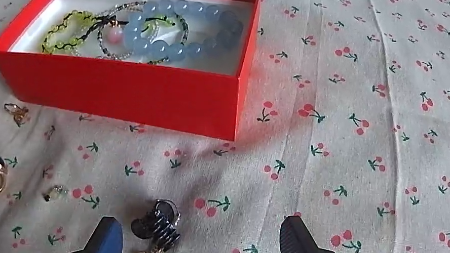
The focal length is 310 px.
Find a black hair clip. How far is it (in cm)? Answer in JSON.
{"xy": [158, 229], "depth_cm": 16.3}
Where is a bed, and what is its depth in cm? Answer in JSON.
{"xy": [389, 14], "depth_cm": 25.8}
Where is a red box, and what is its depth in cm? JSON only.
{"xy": [121, 92], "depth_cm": 18.1}
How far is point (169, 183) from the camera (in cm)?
18.5
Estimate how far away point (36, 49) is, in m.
0.204
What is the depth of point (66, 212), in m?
0.177
